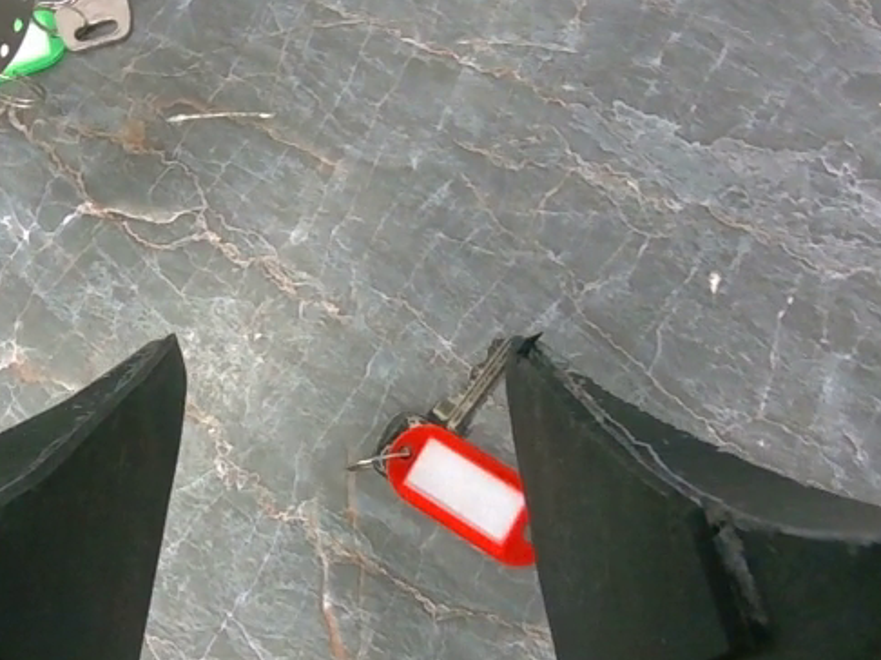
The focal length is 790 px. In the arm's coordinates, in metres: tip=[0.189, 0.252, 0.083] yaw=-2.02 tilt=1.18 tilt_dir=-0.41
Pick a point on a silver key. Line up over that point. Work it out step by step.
Silver key: at (98, 19)
Where the gripper would land: (375, 402)
Offset right in the picture ≈ -0.091 m
Offset up in the picture ≈ 0.128 m
Picture right, in the arm's axes = (cos(yaw), sin(yaw)) = (cos(-2.02), sin(-2.02)) = (-0.434, -0.901)
Picture up, in the arm's axes = (-sin(yaw), cos(yaw)) = (0.901, -0.434)
Move = offset right × picture right + offset up × picture up = -0.091 × (-0.434, -0.901) + 0.128 × (0.901, -0.434) = (0.155, 0.026) m
Goal = tip + move = (0.189, 0.252) + (0.155, 0.026) = (0.344, 0.278) m
Length of the move = √(0.155² + 0.026²) = 0.157 m
Already lined up (within 0.02 m)? 0.157 ≥ 0.02, so no
